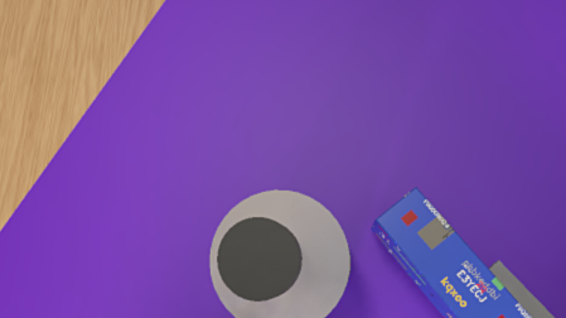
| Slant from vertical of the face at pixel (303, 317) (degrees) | 28 |
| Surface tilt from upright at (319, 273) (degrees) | 28 |
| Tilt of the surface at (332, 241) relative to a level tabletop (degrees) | 62 |
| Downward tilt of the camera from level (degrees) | 77 |
